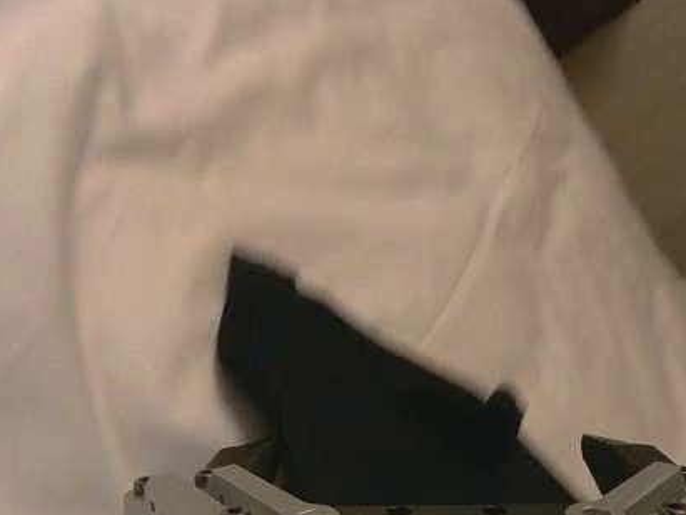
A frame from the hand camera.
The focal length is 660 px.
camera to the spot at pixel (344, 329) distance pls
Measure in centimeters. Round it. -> Close to 31 cm.
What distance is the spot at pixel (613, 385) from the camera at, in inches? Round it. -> Somewhere near 24 in.
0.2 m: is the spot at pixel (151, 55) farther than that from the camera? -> yes
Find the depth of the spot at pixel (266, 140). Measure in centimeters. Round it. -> 36 cm.
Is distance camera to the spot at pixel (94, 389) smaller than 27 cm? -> yes
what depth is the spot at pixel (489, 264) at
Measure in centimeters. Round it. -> The depth is 50 cm.
